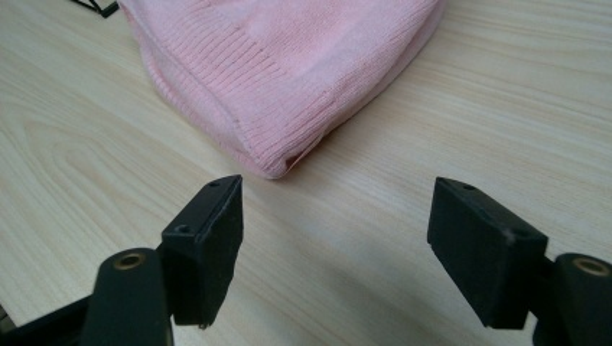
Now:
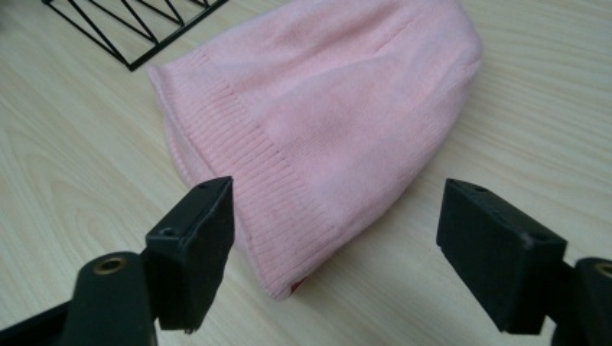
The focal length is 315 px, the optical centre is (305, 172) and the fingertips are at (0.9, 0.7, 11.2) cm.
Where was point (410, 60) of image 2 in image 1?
out of view
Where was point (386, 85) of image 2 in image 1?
out of view
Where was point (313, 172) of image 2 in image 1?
[301, 65]
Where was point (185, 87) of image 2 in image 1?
[159, 6]
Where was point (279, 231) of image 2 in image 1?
[268, 111]
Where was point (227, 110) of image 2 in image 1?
[205, 18]
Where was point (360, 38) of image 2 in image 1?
out of view
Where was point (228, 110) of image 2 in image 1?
[206, 18]
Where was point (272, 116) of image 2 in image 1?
[252, 16]
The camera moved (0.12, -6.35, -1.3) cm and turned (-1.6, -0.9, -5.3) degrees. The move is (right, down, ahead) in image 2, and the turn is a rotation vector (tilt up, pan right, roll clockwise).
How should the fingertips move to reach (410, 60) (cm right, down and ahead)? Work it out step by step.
Same point in image 1: out of view, so can't triangulate
Depth by eye ~ 19.4 cm
Right of the camera = (x - centre x) * depth / focal length = (410 - 305) * 19.4 / 315 = 6.5 cm
Down from the camera = (y - centre y) * depth / focal length = (60 - 172) * 19.4 / 315 = -6.9 cm
From the fingertips = (right, down, depth) - fingertips = (6.5, -6.9, 19.4) - (0.9, 0.7, 11.2) = (5.6, -7.6, 8.2) cm
Between the fingers? no
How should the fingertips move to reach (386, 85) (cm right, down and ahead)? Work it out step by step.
Same point in image 1: out of view, so can't triangulate
Depth by eye ~ 19.0 cm
Right of the camera = (x - centre x) * depth / focal length = (386 - 305) * 19.0 / 315 = 4.9 cm
Down from the camera = (y - centre y) * depth / focal length = (85 - 172) * 19.0 / 315 = -5.2 cm
From the fingertips = (right, down, depth) - fingertips = (4.9, -5.2, 19.0) - (0.9, 0.7, 11.2) = (4.0, -5.9, 7.8) cm
Between the fingers? no
